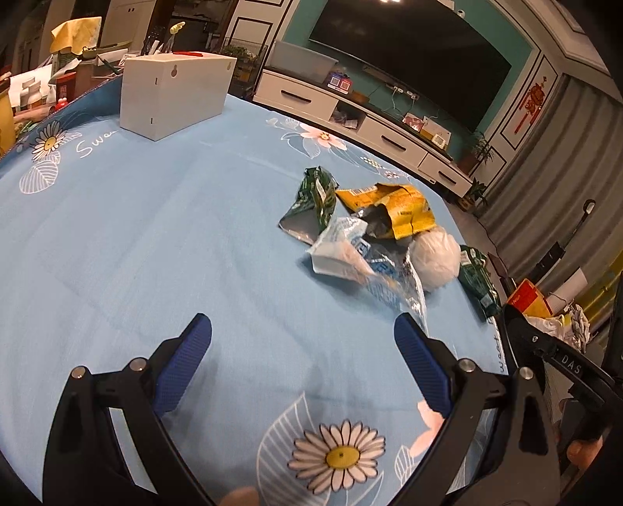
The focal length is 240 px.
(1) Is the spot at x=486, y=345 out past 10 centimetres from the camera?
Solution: yes
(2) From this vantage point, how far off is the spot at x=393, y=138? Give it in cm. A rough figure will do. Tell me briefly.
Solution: From the lens, the spot at x=393, y=138 is about 162 centimetres away.
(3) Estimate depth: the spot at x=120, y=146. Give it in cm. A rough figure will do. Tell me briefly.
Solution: The spot at x=120, y=146 sits 23 centimetres from the camera.
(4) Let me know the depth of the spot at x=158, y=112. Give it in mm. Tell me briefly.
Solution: Relative to the camera, the spot at x=158, y=112 sits at a depth of 236 millimetres.
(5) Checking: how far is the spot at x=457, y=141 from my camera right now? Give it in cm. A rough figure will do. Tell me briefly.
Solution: The spot at x=457, y=141 sits 175 centimetres from the camera.
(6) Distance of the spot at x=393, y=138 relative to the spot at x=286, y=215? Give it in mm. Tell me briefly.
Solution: The spot at x=286, y=215 and the spot at x=393, y=138 sit about 1773 millimetres from each other.
